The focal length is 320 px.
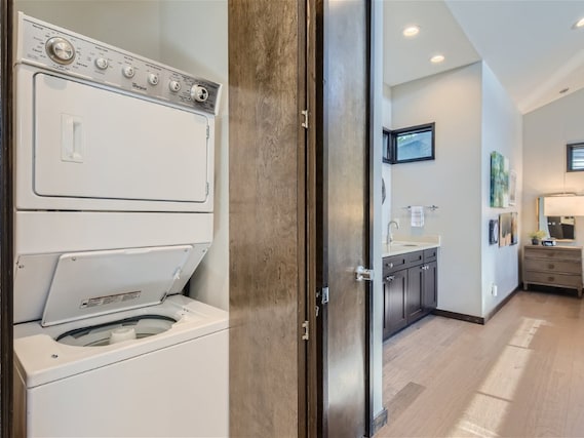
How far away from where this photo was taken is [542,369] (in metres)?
2.58

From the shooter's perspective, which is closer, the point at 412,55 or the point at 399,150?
the point at 412,55

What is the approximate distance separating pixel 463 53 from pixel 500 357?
3.02m

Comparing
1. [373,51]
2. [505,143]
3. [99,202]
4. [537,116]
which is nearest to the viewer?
[99,202]

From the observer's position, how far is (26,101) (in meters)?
0.93

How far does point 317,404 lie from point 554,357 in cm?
283

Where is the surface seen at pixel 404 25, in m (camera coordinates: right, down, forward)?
(0.99, -1.71, 2.84)

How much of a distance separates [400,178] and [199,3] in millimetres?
3366

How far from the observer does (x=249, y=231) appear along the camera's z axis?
1.26 meters

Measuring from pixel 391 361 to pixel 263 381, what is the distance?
1.88m

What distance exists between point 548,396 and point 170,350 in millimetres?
2531

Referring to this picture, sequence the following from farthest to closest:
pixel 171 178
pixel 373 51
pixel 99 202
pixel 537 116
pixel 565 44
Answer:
pixel 537 116, pixel 565 44, pixel 373 51, pixel 171 178, pixel 99 202

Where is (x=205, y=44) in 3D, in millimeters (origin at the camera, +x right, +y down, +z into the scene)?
(-419, -847, 1551)

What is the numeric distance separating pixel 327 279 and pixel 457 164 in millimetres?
3270

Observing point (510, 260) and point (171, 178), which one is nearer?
point (171, 178)

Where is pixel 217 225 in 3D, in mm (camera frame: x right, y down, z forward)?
(-358, 29, 1525)

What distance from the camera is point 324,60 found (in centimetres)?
110

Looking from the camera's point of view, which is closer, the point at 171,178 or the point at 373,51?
the point at 171,178

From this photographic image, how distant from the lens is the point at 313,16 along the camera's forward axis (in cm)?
105

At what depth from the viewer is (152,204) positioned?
123 cm

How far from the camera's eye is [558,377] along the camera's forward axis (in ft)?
8.04

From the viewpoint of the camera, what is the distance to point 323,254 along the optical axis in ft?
3.60

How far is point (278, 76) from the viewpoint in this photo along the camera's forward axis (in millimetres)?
1125
